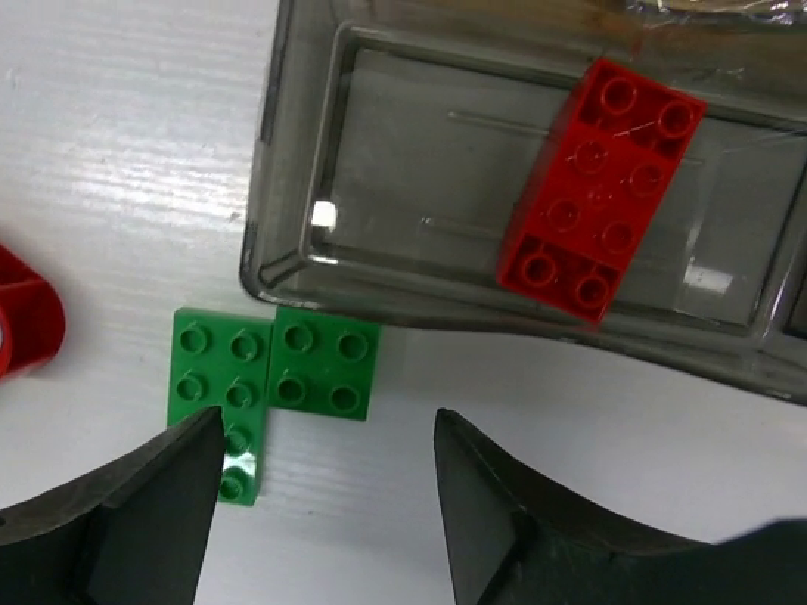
Query: What depth would a depth sensor at the camera report for the small green brick at pixel (x=322, y=372)?
Result: About 17.5cm from the camera.
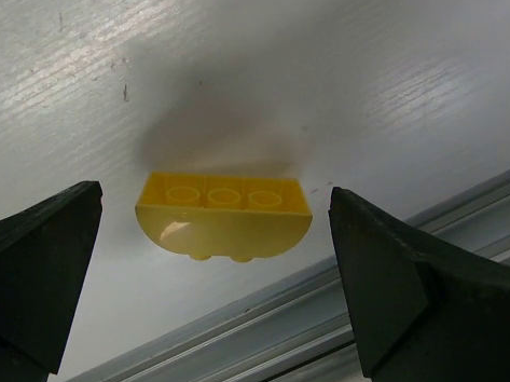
Query: What depth would a depth sensor at the camera report for the yellow lego brick at pixel (x=202, y=218)?
Result: About 15.6cm from the camera.
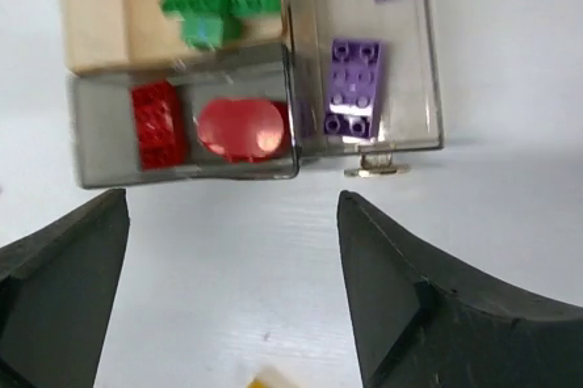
Query: What depth would a depth sensor at the camera report for the red lego at pixel (x=158, y=118)?
Result: About 37.7cm from the camera.
